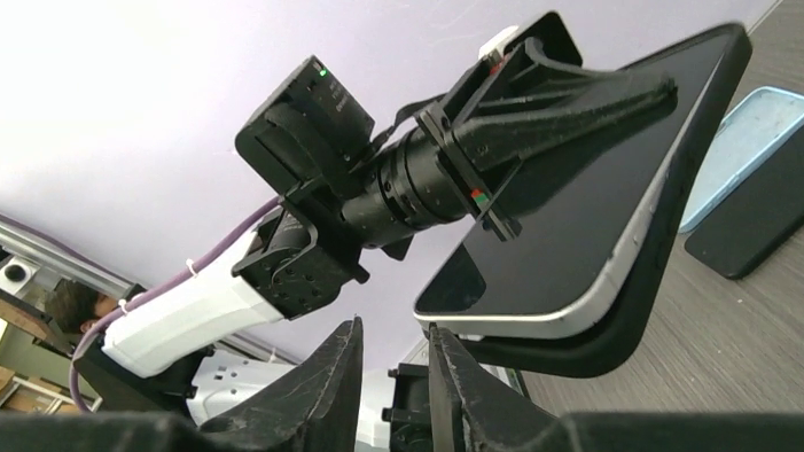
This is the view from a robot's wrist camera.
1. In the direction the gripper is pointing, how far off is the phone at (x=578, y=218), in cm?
2.7 cm
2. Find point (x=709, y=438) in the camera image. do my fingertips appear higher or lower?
higher
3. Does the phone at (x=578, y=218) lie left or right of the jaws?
right
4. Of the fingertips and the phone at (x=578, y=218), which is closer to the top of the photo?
the phone at (x=578, y=218)
